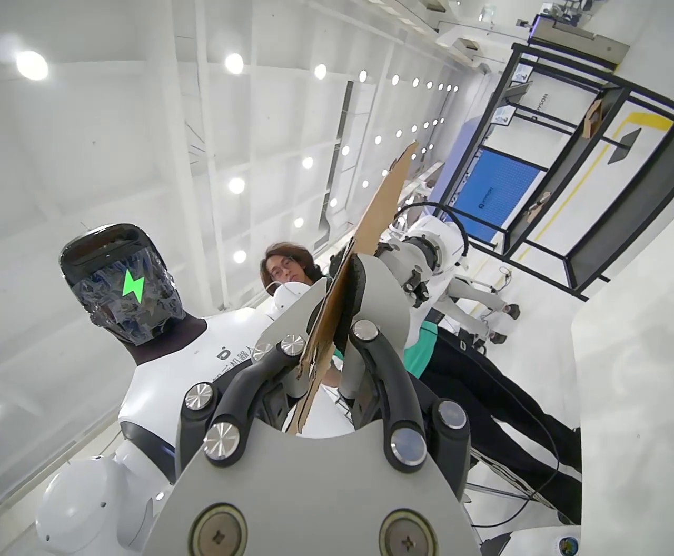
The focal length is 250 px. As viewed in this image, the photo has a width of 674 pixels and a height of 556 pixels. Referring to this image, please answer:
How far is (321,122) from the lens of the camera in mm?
4324

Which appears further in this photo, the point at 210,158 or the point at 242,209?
the point at 242,209

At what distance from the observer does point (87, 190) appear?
2460mm

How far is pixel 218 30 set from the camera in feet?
8.874

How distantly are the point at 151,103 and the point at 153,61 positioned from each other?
15.26 inches

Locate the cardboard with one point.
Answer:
(379, 209)

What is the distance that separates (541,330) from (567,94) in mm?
3108

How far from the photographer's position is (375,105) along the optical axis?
4891 mm

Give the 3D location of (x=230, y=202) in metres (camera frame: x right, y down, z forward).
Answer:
(-1.346, -1.144, 3.845)

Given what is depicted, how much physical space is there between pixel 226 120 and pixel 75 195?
189.6 centimetres

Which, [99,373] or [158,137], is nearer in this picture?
[158,137]

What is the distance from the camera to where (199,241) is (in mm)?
3500

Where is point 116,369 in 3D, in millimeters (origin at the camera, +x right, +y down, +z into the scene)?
(-2729, 1212, 3444)

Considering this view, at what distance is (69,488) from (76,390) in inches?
161.21

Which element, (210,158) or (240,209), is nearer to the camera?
(210,158)

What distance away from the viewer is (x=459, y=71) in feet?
17.601

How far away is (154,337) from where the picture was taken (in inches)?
18.02

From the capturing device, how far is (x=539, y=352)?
1.595 m
